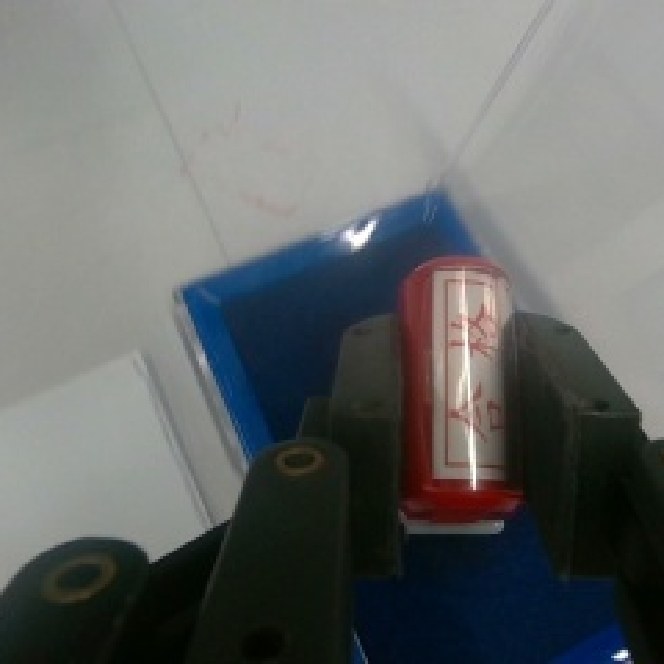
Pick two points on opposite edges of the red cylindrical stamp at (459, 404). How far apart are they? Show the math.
Real span ≈ 4.1 cm
Edge pixels: (457, 258), (461, 521)
Span in pixels = sqrt((461 - 457)^2 + (521 - 258)^2) = 263 px
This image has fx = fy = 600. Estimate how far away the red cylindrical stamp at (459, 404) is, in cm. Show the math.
Depth = focal length * real span / span in pixels = 600 * 4.1 / 263 = 9.4 cm
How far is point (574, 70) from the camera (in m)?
0.231
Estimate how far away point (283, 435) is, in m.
0.153
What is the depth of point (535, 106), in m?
0.222
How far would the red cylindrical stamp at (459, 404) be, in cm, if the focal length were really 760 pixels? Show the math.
Depth = focal length * real span / span in pixels = 760 * 4.1 / 263 = 11.8 cm
